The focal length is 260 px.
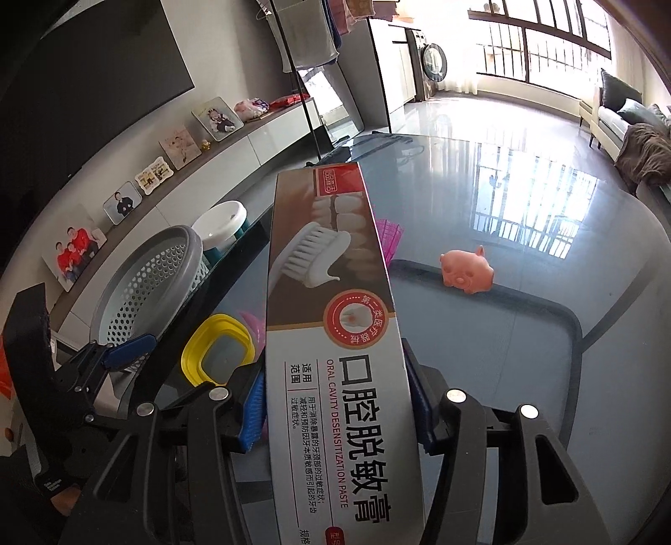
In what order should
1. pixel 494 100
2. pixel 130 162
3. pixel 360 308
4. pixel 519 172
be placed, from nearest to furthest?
1. pixel 360 308
2. pixel 519 172
3. pixel 130 162
4. pixel 494 100

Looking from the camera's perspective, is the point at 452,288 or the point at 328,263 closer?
the point at 328,263

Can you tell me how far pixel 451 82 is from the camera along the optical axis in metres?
2.016

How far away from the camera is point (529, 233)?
0.226 metres

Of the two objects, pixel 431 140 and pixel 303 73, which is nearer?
pixel 431 140

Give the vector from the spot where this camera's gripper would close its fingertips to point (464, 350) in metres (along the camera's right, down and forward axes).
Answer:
(0.097, 0.012, 0.047)

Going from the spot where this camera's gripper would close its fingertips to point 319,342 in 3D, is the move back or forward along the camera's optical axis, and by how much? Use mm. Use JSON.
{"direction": "back", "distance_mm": 35}

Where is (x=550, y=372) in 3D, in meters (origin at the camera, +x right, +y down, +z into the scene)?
(0.166, 0.067, 0.141)

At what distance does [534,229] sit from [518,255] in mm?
55

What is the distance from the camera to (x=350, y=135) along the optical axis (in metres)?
1.600

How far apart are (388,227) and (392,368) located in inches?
5.92

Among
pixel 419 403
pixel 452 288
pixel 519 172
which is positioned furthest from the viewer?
pixel 519 172

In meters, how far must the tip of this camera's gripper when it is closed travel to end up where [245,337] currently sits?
0.115

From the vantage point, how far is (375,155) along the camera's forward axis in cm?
40.2

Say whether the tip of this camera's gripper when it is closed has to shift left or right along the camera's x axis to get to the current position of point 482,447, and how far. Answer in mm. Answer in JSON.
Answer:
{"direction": "right", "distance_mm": 38}

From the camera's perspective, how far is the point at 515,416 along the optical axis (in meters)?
0.061

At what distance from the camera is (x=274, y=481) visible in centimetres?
6.8

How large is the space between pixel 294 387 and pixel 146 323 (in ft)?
0.831

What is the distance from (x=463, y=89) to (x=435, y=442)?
3.339 meters

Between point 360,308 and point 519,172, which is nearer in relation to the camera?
point 360,308

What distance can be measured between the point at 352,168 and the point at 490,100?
3.159 m

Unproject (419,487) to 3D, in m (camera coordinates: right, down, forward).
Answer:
(0.028, 0.068, 0.064)

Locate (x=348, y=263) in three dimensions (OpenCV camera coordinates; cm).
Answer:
(0.5, -1.0, 11.1)

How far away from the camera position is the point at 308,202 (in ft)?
0.434

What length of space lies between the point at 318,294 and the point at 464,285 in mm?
141

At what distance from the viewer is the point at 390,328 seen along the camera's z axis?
0.312 feet

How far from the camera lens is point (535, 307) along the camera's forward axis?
17.7 centimetres
